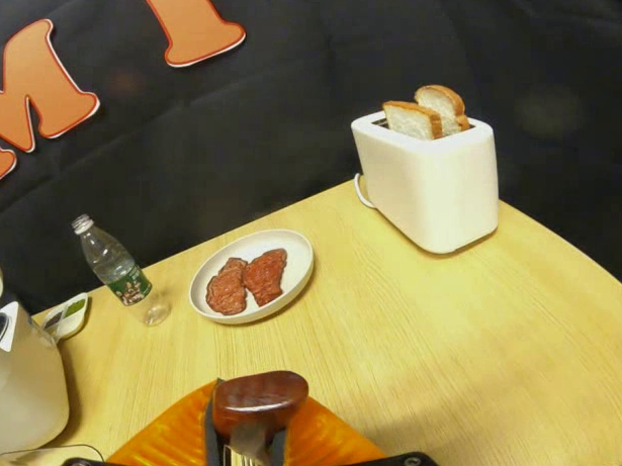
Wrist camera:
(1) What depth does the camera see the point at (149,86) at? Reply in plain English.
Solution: I'd say 18.9 inches.
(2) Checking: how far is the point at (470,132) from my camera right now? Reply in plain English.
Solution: Somewhere near 11.7 inches.
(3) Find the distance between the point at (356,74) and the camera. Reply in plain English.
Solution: About 22.1 inches from the camera.
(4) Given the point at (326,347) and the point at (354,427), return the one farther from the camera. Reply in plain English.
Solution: The point at (326,347) is the more distant one.
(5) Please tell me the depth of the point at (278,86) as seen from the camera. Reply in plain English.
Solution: The camera is 21.4 inches from the point at (278,86).
